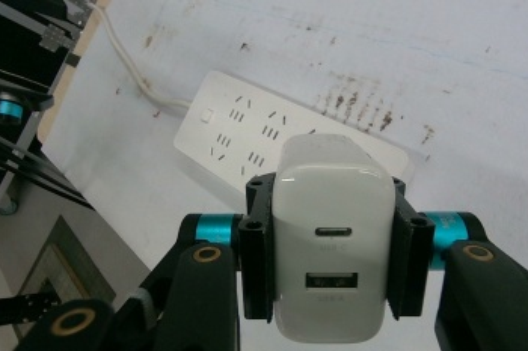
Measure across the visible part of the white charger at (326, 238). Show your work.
True size ≈ 2.9 cm
Endpoints: (275, 238), (389, 238)
Apparent size = 389 − 275 = 114 px
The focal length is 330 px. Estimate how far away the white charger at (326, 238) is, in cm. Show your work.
Distance from the camera = focal length × true size ÷ apparent size = 330 × 2.9 ÷ 114 = 8.4 cm
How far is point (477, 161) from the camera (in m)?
0.221
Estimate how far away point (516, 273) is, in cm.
6.3
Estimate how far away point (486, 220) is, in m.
0.212
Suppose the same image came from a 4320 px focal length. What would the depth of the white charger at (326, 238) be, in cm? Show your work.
Distance from the camera = focal length × true size ÷ apparent size = 4320 × 2.9 ÷ 114 = 109.9 cm
